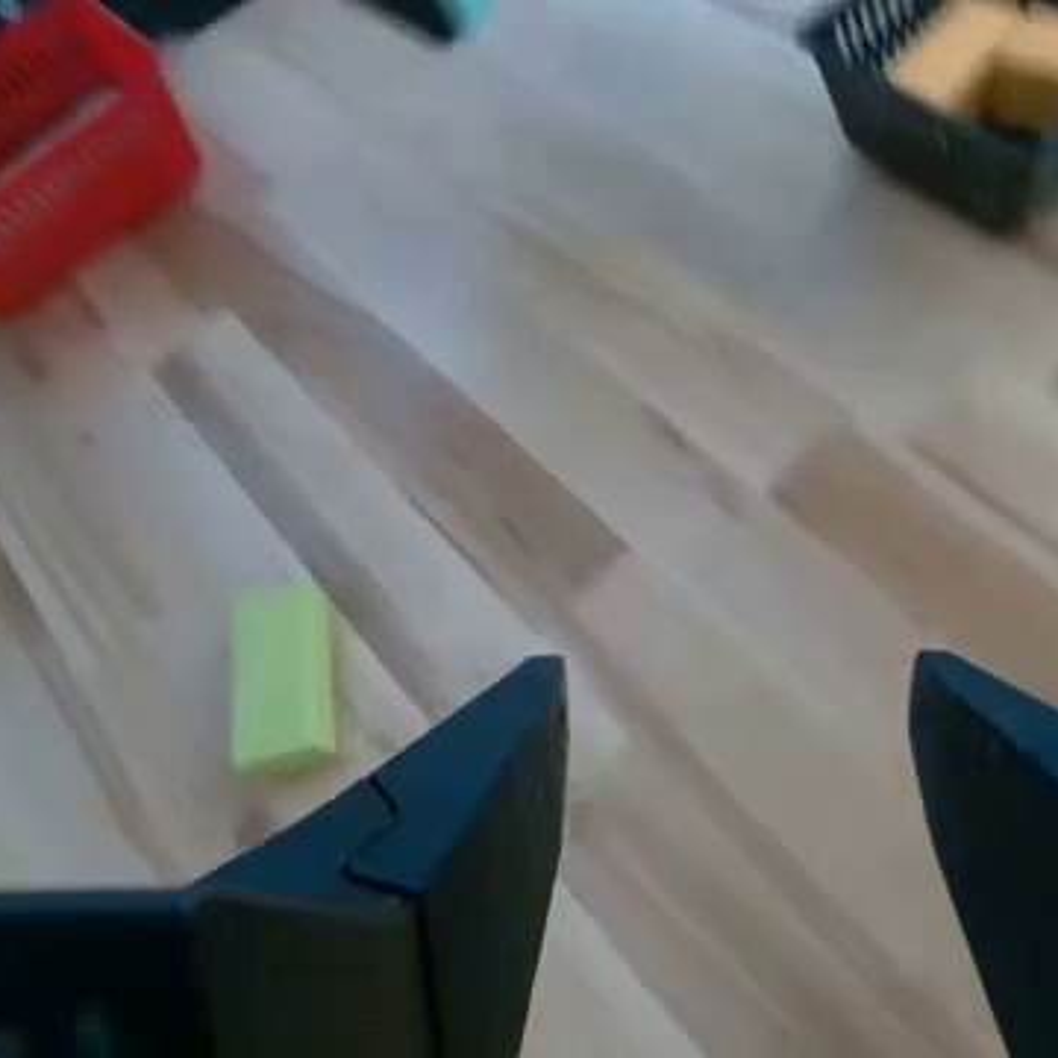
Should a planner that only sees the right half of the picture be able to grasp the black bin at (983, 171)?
Yes
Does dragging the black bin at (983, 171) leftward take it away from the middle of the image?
No
